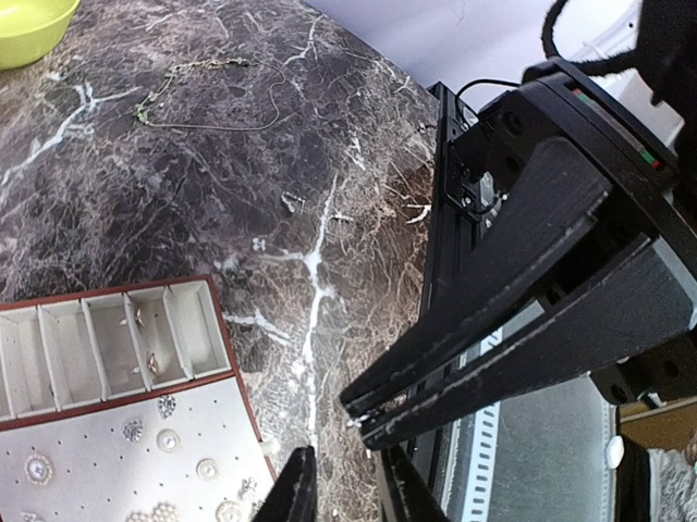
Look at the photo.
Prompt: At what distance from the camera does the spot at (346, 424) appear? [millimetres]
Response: 246 mm

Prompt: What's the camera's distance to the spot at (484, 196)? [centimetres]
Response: 48.4 cm

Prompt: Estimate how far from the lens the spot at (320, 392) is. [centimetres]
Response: 24.6 cm

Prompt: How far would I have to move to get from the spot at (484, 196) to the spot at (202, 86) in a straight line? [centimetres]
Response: 38.0 cm

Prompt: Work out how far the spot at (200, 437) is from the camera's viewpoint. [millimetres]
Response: 170 mm

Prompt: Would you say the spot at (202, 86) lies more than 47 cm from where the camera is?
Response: no

